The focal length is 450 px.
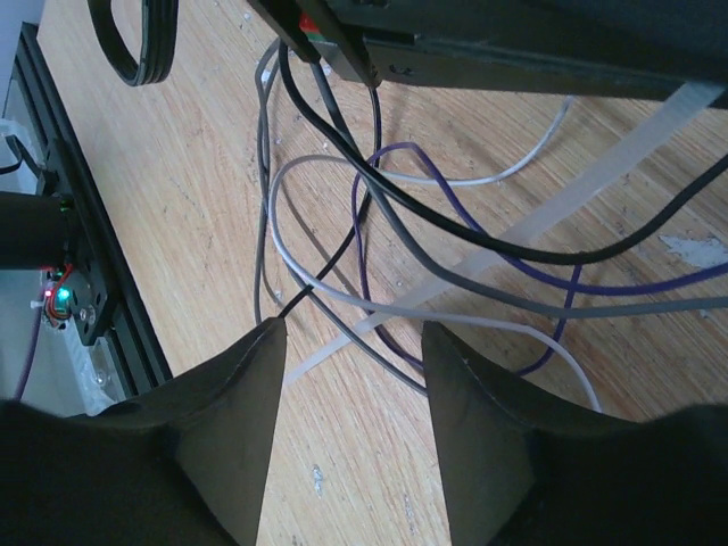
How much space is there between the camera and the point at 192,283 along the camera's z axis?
271 mm

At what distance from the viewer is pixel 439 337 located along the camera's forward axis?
124 millimetres

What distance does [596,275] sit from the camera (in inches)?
5.06

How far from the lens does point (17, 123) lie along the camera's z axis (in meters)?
0.50

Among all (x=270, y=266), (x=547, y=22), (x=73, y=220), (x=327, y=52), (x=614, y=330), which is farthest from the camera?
(x=73, y=220)

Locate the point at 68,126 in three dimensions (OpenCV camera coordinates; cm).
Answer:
(-28.1, -14.1, 41.7)

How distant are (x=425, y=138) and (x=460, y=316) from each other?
6.7 centimetres

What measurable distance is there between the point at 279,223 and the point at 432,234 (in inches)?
3.46

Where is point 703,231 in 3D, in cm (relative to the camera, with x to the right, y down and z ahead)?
(8.6, -1.1, 11.3)

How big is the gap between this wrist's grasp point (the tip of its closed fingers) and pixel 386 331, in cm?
3.2

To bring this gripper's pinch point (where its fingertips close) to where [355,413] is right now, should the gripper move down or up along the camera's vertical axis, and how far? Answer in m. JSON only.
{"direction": "down", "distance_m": 0.040}

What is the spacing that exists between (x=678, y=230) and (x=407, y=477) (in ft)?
0.41

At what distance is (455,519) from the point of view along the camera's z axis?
0.10m

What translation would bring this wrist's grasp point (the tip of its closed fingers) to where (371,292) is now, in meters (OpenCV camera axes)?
(0.008, -0.011, 0.033)

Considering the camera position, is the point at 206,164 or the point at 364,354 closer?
the point at 364,354

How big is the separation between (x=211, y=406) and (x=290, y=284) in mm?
137

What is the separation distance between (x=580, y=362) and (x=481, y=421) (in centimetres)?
7.2

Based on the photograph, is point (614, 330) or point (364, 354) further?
point (364, 354)

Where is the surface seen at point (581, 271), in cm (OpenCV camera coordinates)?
(6.3, -0.1, 13.1)

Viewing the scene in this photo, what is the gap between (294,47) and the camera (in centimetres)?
9.4

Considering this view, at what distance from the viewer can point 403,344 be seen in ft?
0.56

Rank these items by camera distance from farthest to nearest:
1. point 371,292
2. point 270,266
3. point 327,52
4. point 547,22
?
point 270,266 → point 371,292 → point 327,52 → point 547,22

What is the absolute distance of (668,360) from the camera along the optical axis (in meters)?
0.12

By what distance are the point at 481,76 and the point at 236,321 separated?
194 mm

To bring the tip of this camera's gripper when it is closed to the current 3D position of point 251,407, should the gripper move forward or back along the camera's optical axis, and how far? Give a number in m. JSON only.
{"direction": "back", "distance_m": 0.044}

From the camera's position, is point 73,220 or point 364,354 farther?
point 73,220

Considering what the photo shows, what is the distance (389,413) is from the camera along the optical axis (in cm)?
17.6
